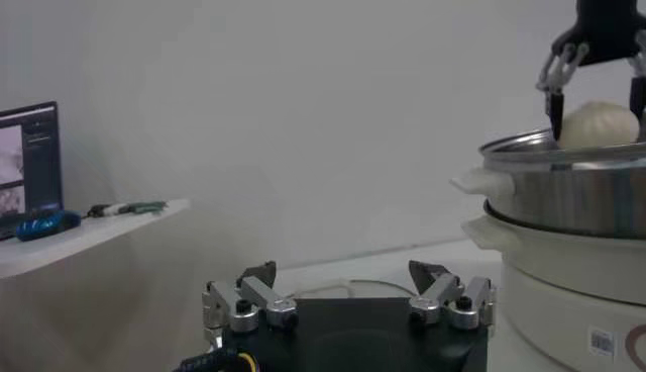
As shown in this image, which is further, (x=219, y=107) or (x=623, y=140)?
(x=219, y=107)

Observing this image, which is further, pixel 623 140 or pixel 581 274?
pixel 623 140

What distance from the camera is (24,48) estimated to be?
736 mm

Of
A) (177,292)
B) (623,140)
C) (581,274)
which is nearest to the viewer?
(581,274)

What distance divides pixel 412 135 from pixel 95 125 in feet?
2.332

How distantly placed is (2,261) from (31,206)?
394 millimetres

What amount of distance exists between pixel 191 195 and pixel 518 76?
0.741 m

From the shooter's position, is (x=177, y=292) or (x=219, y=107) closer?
(x=219, y=107)

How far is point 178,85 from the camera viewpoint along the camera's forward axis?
2.364 feet

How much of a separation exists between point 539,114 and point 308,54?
0.487 m

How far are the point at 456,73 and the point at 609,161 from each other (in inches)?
18.85

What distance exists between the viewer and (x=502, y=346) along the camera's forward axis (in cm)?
37.5

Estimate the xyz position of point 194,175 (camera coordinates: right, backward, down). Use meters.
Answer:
(-0.299, -0.749, -0.031)

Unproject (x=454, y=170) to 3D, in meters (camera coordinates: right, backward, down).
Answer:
(0.273, -0.703, -0.040)

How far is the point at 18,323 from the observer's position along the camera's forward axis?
2.766 ft

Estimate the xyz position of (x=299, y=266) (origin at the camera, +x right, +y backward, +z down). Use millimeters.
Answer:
(-62, -766, 178)

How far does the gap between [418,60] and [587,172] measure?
0.486 m

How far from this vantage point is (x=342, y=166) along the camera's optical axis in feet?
2.367

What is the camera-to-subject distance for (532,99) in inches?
26.10

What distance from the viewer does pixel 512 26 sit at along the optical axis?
64.5cm

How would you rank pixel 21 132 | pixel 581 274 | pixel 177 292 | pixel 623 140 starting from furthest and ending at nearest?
pixel 177 292
pixel 21 132
pixel 623 140
pixel 581 274

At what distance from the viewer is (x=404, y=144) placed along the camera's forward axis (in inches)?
27.66

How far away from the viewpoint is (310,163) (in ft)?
2.381
